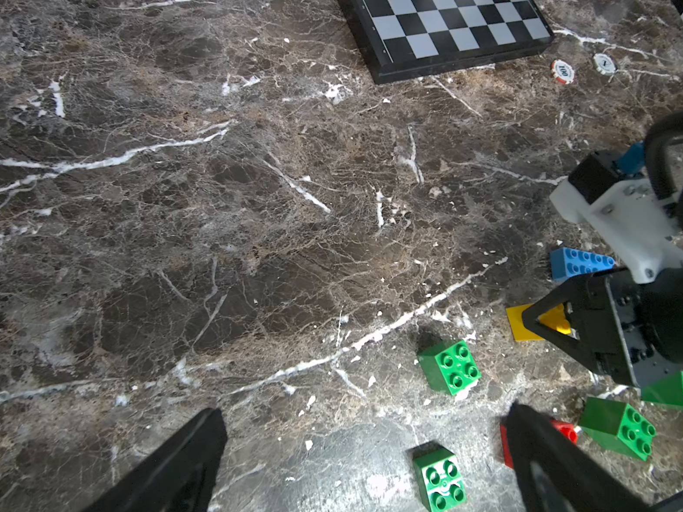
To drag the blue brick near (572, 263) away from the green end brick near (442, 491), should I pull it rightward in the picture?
Yes.

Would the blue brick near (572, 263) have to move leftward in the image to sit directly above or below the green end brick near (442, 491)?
Yes.

